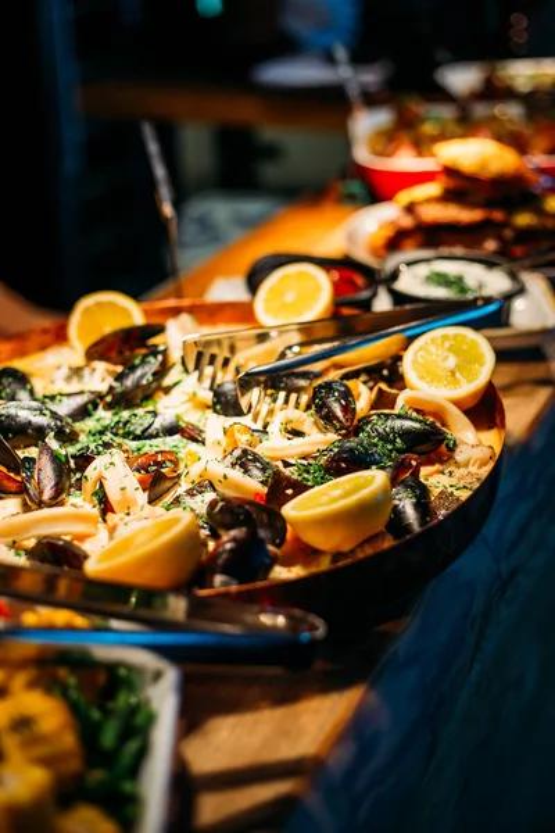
the dark sauce bowl at pixel column 451, row 254 measured length: 12.8 cm
the lemon slice at pixel column 151, row 553 tip-to-tip length: 6.8 cm
